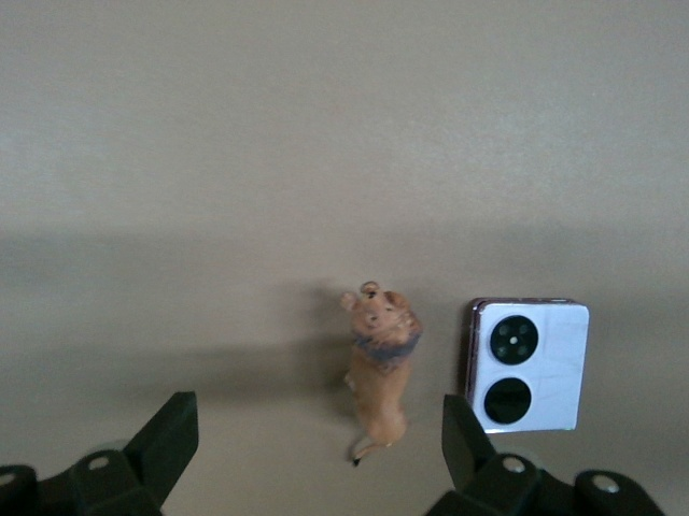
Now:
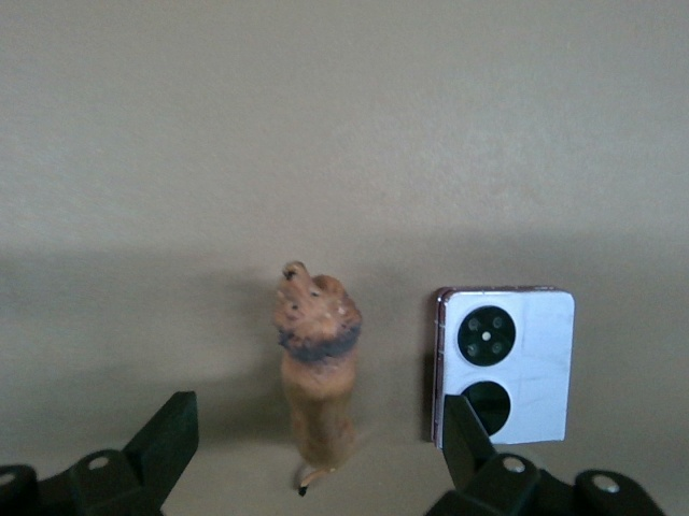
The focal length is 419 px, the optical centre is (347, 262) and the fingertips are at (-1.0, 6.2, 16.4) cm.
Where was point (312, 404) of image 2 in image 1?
[376, 392]
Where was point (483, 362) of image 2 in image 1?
[510, 362]
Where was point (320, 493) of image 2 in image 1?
[372, 465]
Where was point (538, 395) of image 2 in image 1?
[555, 390]
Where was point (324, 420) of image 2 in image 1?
[385, 405]
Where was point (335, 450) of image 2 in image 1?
[391, 430]
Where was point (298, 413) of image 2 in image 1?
[363, 397]
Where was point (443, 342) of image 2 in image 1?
[477, 344]
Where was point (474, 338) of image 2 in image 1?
[503, 341]
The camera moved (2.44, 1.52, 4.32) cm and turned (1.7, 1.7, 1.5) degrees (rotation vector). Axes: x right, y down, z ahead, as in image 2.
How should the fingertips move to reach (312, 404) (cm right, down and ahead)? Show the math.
Match in image 1: (376, 392)
Lens distortion: small
With the camera's turn undone = (376, 392) rotated by (-1.7, -1.7, -1.5) degrees = (367, 405)
Parallax in x = 367 − 312 = 55 px
Pixels from centre = 367 − 347 = 20 px
Depth = (focal length × move right − pixels from centre × move ahead) / parallax = (419 × 2.44 − 20 × 4.32) / 55 = (1022.36 − 86.4) / 55 = 935.96 / 55 = 17.0 cm
Right of the camera = (x − centre x) × depth / focal length = (312 − 347) × 17.0 / 419 = -1.4 cm
Down from the camera = (y − centre y) × depth / focal length = (404 − 262) × 17.0 / 419 = 5.8 cm
From the fingertips = (right, down, depth) − fingertips = (-1.4, 5.8, 17.0) − (-1.0, 6.2, 16.4) = (-0.4, -0.4, 0.6) cm
If I closed now, would that point be between the fingertips? maybe
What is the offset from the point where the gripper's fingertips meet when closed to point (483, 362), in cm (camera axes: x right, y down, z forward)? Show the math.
Match in image 1: (510, 362)
Lens distortion: small
With the camera's turn undone = (510, 362) rotated by (-1.7, -1.7, -1.5) degrees = (500, 370)
Parallax in x = 500 − 483 = 17 px
Pixels from centre = 500 − 347 = 153 px
Depth = (focal length × move right − pixels from centre × move ahead) / parallax = (419 × 2.44 − 153 × 4.32) / 17 = (1022.36 − 660.96) / 17 = 361.4 / 17 = 21.3 cm
Right of the camera = (x − centre x) × depth / focal length = (483 − 347) × 21.3 / 419 = 6.9 cm
Down from the camera = (y − centre y) × depth / focal length = (362 − 262) × 21.3 / 419 = 5.1 cm
From the fingertips = (right, down, depth) − fingertips = (6.9, 5.1, 21.3) − (-1.0, 6.2, 16.4) = (7.9, -1.1, 4.9) cm
If I closed now, would that point be between the fingertips? no
